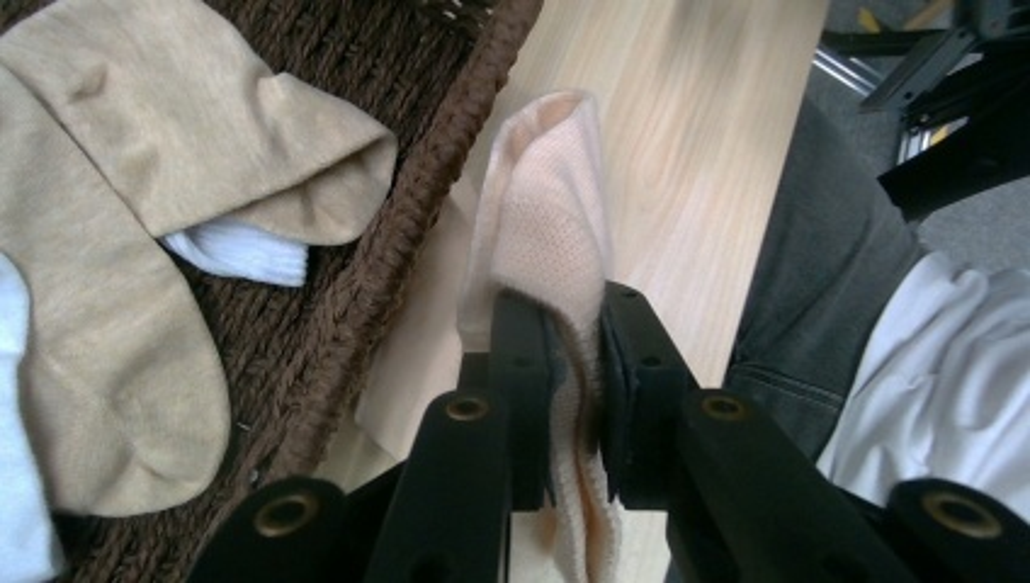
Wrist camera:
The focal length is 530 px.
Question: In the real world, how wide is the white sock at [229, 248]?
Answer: 2.0 centimeters

